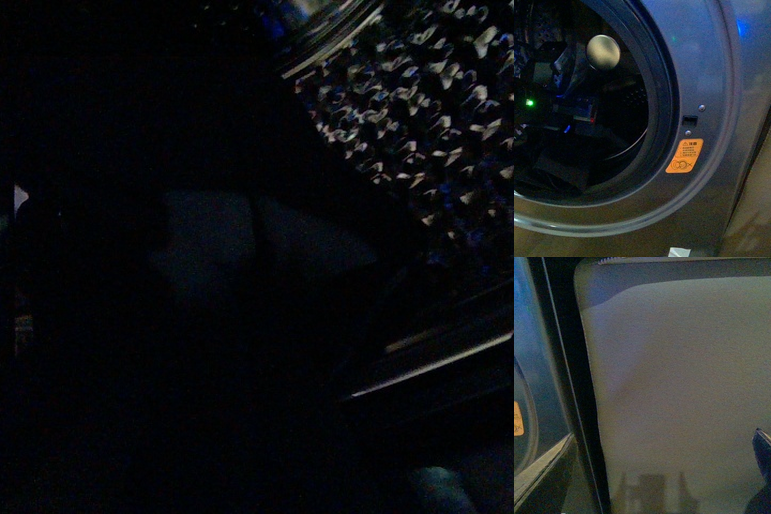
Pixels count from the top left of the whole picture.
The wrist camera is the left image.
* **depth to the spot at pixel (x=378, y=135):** 34.2cm
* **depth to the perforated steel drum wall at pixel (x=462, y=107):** 29.9cm
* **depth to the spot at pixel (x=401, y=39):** 35.0cm
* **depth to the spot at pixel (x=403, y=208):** 30.6cm
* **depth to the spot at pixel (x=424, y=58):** 33.0cm
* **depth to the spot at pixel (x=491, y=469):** 16.6cm
